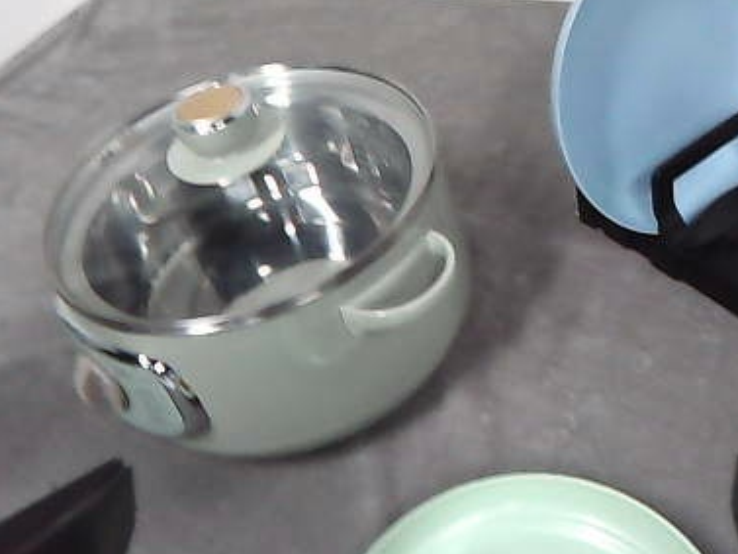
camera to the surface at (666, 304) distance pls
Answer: Approximately 0.569 meters.
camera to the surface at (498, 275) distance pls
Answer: Approximately 0.623 meters.
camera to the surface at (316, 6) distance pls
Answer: Approximately 0.980 meters.
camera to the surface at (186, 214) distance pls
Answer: Approximately 0.618 meters.
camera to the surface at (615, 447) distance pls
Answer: Approximately 0.503 meters.
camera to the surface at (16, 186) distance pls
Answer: Approximately 0.848 meters.
